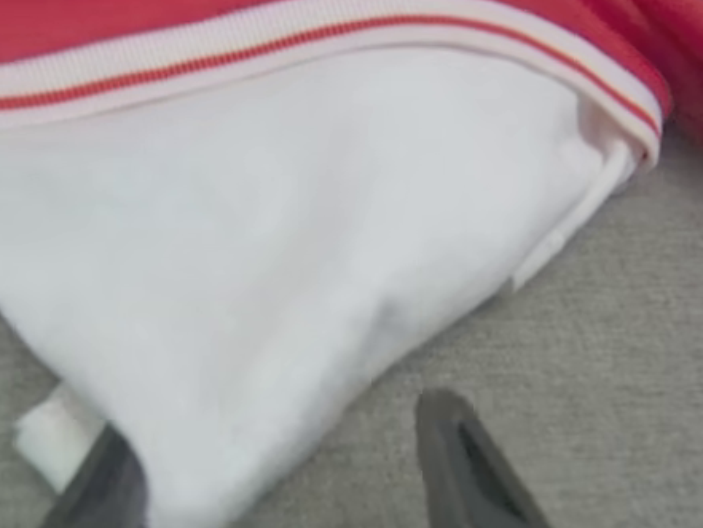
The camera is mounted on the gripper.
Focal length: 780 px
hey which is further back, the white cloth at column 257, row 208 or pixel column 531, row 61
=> Pixel column 531, row 61.
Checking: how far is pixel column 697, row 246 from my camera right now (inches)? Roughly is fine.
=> Its depth is about 7in.
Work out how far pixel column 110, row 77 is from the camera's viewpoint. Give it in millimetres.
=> 136mm, roughly.
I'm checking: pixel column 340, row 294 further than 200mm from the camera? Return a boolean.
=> false
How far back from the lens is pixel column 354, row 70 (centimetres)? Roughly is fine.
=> Estimated at 14cm.
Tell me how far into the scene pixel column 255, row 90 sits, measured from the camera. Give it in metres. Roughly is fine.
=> 0.14m.
